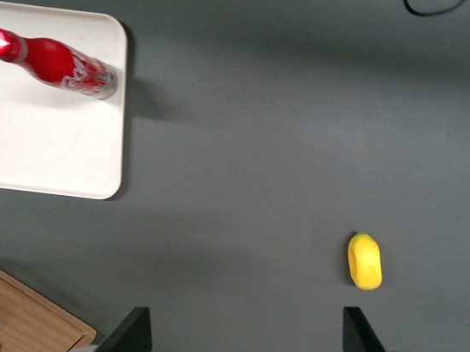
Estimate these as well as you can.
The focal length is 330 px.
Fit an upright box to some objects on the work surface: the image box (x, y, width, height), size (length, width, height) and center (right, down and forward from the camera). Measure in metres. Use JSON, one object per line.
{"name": "yellow mango", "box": [348, 233, 35, 57], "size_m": [0.078, 0.042, 0.052], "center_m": [0.188, 0.123, 0.464]}

